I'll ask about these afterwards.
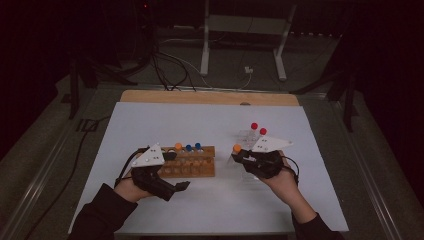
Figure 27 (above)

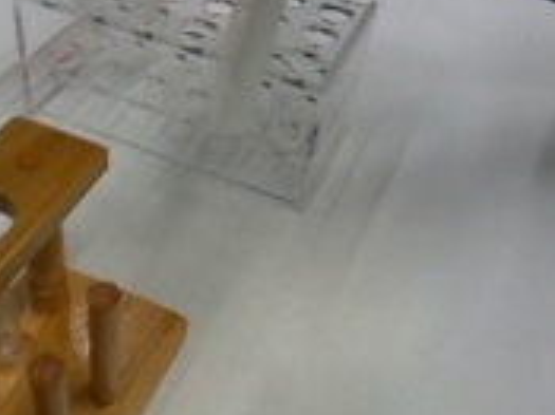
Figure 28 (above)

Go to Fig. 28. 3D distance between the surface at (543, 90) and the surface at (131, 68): 263 mm
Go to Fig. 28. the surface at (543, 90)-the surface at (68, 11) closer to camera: the surface at (68, 11)
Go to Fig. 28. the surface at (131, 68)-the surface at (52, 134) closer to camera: the surface at (52, 134)
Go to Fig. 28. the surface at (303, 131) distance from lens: 303 mm
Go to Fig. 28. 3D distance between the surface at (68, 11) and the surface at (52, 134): 112 mm
